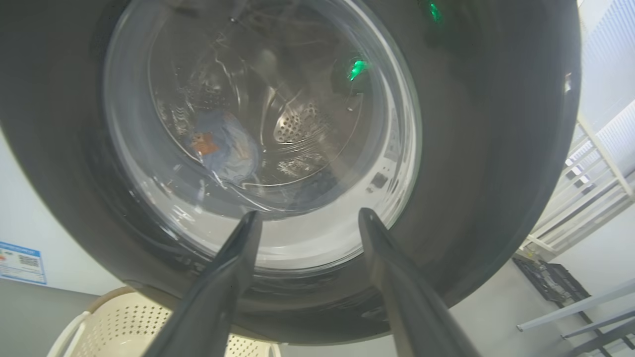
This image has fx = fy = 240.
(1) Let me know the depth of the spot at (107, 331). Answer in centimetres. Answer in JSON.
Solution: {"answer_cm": 36.2}
